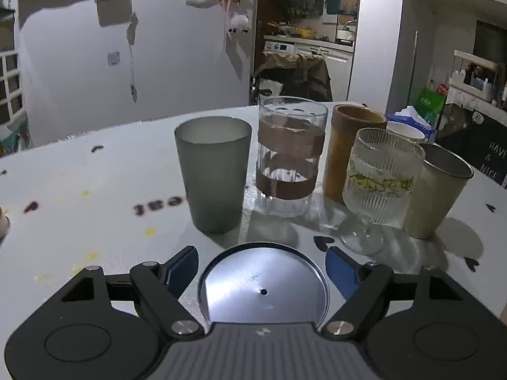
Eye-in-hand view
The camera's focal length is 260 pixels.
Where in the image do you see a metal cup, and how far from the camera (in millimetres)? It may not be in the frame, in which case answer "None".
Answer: x=436, y=190, 240 millimeters
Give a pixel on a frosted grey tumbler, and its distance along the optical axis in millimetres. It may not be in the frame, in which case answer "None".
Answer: x=212, y=176, 240 millimeters
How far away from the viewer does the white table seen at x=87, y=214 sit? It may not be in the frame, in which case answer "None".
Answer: 285 millimeters
